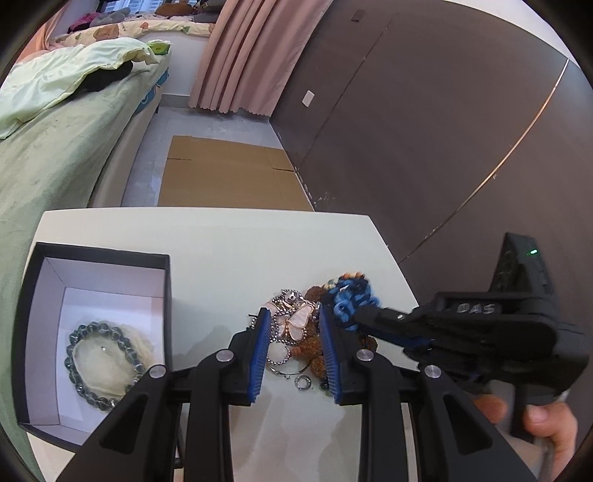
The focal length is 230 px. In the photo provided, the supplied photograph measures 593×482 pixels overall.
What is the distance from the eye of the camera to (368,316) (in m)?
0.164

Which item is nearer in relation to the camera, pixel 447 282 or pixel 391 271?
pixel 391 271

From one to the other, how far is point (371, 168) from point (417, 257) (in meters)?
0.368

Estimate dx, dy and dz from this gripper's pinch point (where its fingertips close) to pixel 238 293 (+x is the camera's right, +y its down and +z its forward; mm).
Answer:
(-49, -1, 58)

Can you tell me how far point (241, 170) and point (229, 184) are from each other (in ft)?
0.458

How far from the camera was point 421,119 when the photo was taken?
55.7 cm

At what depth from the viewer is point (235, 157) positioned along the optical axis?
1080 millimetres

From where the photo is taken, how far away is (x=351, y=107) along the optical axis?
0.816 meters

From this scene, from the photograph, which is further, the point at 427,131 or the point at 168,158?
the point at 168,158

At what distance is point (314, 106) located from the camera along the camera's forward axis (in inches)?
41.02

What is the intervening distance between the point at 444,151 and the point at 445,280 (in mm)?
374

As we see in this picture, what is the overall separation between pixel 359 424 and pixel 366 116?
945 mm

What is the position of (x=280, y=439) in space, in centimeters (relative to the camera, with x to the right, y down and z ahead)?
(-1.2, 13.7, 12.7)

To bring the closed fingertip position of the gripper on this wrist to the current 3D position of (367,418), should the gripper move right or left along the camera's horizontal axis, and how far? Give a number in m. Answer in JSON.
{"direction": "right", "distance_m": 0.020}

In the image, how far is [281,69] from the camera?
113.7cm

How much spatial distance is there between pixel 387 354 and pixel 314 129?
1123mm

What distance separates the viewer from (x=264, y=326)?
0.334 ft

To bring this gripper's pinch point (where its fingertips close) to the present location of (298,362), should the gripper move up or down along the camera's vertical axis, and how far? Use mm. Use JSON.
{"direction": "down", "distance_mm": 55}

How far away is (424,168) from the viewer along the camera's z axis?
577mm

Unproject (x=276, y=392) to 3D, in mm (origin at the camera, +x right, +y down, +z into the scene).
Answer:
(-15, 106, 150)

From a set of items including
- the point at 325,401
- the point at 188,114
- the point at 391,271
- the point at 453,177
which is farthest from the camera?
the point at 188,114

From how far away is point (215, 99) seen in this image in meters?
1.162

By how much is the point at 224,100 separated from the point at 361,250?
57.02 inches

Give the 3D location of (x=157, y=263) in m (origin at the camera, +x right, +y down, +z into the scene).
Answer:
(-0.081, 0.006, 0.115)

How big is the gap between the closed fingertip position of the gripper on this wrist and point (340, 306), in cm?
6.5

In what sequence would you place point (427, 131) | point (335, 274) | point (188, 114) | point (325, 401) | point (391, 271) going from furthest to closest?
point (188, 114) → point (427, 131) → point (391, 271) → point (335, 274) → point (325, 401)

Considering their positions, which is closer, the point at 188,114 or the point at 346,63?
the point at 346,63
